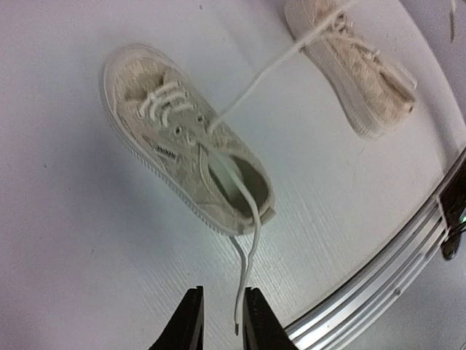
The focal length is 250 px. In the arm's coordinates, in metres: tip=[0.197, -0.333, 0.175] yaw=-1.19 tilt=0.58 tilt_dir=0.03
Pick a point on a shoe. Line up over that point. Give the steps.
Shoe: at (373, 89)
Going straight down, the gripper lands at: (192, 231)
Error right in the picture ~ 0.213 m
Error up in the picture ~ 0.170 m
Picture right, in the arm's axes = (cos(yaw), sin(yaw)) = (cos(-1.19), sin(-1.19)) = (0.372, -0.928)
Picture up, in the arm's axes = (-sin(yaw), cos(yaw)) = (0.928, 0.372)
Move = error right * picture right + error up * picture up = 0.213 * (0.372, -0.928) + 0.170 * (0.928, 0.372) = (0.237, -0.134) m
Target = tip + move = (0.197, -0.333) + (0.237, -0.134) = (0.434, -0.467) m
Distance to move = sqrt(0.237**2 + (-0.134)**2) = 0.272 m
Lined up before the move (within 0.02 m)? 0.272 >= 0.02, so no
